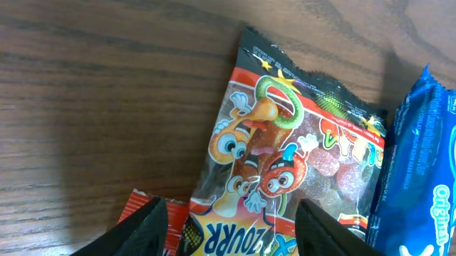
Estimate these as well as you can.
If the robot kept only the right half of the image, would the blue Oreo pack still be visible?
yes

Once the picture is rotated 180 degrees, which would have the larger top-origin y pixel value, the Haribo packet near <295, 148> or the blue Oreo pack?
the Haribo packet

Viewing this photo on a small screen that starts at the top and scrolls down, which of the Haribo packet near <295, 148> or the blue Oreo pack comes into view last?
the blue Oreo pack

In the image, which direction should the Haribo packet near <295, 148> be nudged to increase its distance from the blue Oreo pack, right or left?
left

